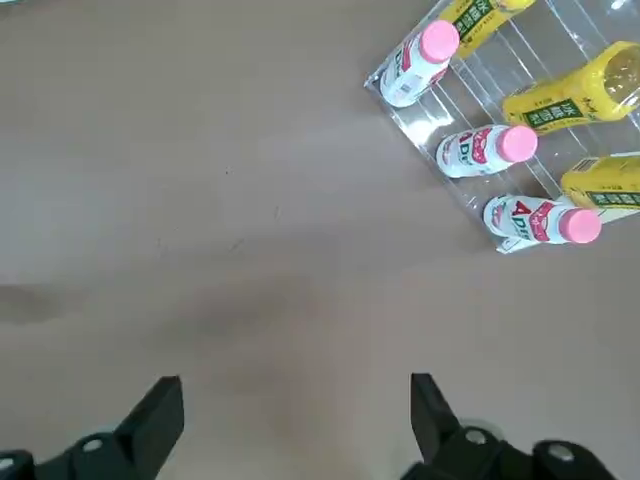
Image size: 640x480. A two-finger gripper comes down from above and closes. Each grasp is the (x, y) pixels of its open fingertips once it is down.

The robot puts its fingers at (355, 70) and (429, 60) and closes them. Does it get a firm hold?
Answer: No

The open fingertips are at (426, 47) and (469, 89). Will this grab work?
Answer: No

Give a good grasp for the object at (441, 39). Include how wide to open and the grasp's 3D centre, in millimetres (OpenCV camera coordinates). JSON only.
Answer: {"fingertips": [[407, 31], [451, 73]], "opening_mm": 67, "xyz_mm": [121, -210, 427]}

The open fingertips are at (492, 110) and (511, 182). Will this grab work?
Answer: Yes

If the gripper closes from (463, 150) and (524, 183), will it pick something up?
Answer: No

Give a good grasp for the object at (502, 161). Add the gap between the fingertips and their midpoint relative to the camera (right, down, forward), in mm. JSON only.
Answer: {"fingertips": [[494, 117], [502, 176]], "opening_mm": 67, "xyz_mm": [204, -109, 443]}

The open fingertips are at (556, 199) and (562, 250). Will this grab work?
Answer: Yes

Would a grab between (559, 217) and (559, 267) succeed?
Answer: No

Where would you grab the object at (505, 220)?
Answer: [[554, 249], [566, 196]]

